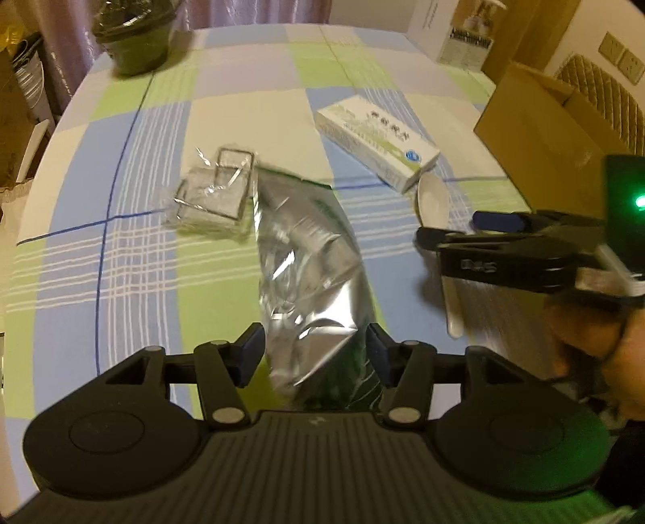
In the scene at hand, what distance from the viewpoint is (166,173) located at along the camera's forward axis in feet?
0.831

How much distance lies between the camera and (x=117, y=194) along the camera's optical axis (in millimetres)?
235

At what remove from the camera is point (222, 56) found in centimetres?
37.1

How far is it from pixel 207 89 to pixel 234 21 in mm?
1133

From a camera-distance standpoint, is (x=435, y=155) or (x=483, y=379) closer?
(x=483, y=379)

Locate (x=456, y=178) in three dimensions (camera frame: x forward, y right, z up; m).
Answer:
(0.305, 0.155, 0.089)

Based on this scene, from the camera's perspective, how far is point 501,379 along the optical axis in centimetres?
7.7

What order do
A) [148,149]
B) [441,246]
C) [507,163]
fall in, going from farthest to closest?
1. [507,163]
2. [148,149]
3. [441,246]

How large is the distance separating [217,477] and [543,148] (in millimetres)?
389

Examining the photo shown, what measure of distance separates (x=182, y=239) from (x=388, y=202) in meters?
0.183

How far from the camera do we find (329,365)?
12.3cm

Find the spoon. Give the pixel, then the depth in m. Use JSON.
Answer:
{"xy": [433, 202], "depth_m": 0.271}

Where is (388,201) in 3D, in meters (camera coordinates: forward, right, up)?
(0.271, 0.066, 0.052)

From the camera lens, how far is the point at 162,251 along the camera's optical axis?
217mm

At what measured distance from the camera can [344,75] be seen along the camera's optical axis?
0.376m

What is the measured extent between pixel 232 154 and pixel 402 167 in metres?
0.151

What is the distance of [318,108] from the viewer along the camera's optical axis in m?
0.327

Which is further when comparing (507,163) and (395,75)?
(395,75)

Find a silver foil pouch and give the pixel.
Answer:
(306, 274)
